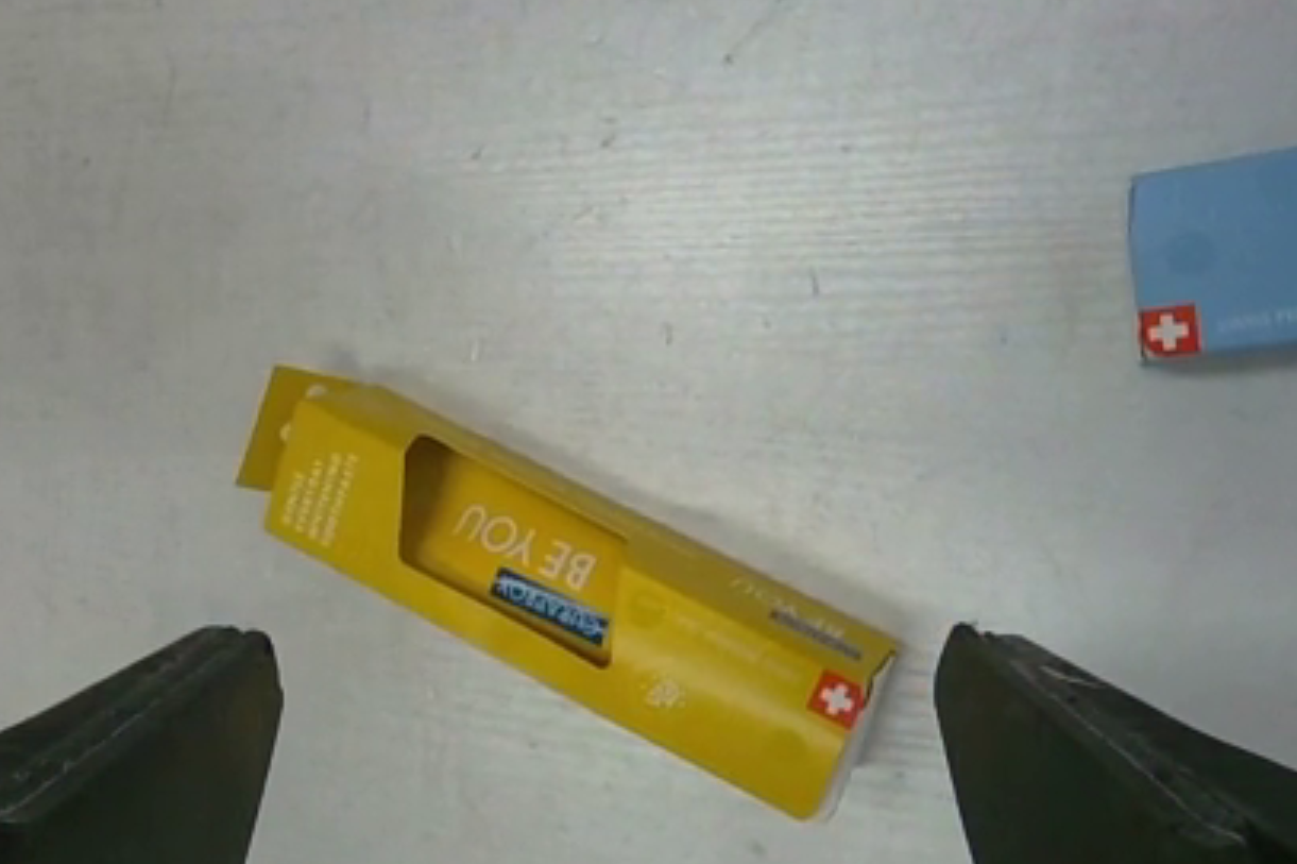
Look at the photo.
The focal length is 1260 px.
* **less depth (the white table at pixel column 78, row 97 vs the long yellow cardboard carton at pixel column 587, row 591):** The long yellow cardboard carton
